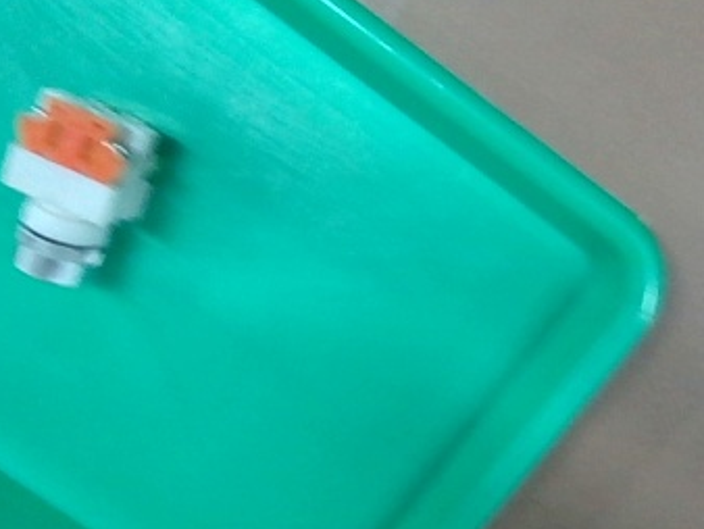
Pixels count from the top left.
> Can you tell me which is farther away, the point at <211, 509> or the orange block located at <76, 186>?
the point at <211, 509>
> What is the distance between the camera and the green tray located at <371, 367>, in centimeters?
roughly 30.7 centimeters
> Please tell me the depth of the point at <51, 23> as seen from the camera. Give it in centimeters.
roughly 30.8 centimeters
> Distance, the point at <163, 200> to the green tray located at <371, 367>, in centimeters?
roughly 9.8 centimeters
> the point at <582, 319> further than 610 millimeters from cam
nope
